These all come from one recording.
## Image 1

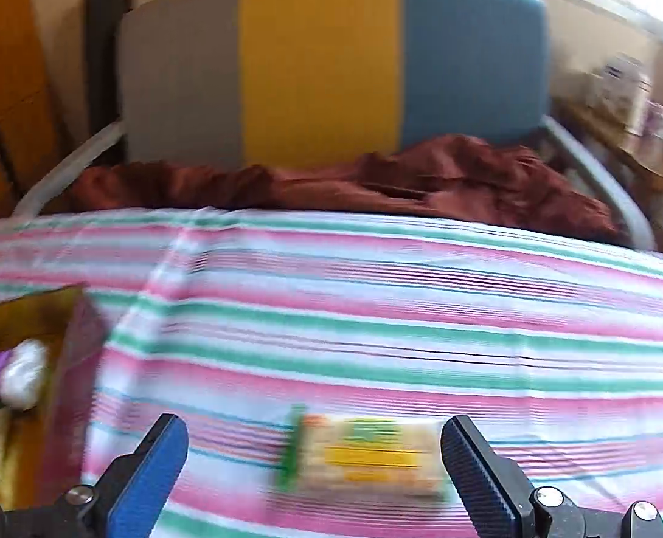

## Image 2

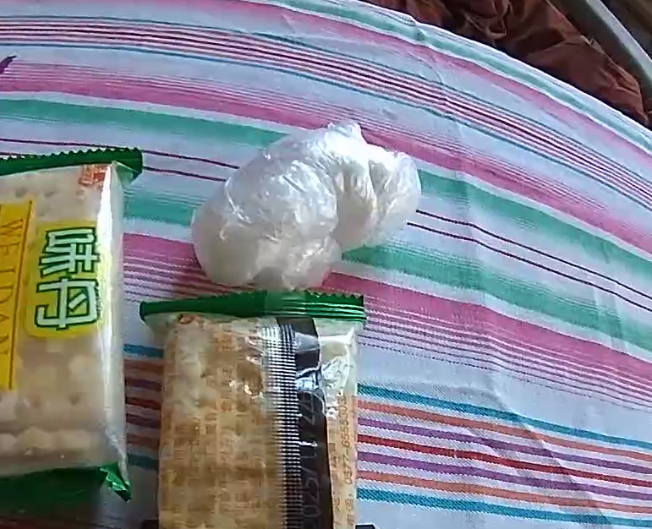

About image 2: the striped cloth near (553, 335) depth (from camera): 18.1 centimetres.
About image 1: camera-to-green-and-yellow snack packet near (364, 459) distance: 19.9 centimetres.
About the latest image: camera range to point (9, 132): 16.9 centimetres.
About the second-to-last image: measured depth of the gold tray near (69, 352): 21.1 centimetres.
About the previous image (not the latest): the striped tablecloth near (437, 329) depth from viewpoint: 30.1 centimetres.
